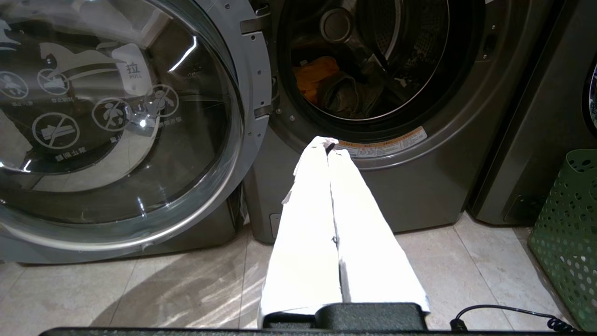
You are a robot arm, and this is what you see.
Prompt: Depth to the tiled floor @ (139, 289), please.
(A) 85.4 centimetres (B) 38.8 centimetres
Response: A

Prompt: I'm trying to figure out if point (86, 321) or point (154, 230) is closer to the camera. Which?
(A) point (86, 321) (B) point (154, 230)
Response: B

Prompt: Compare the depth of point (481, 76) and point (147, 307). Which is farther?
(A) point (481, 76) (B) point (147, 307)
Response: B

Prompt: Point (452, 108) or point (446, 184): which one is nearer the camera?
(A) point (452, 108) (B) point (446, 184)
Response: A

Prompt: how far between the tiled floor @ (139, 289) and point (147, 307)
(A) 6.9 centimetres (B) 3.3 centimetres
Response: A

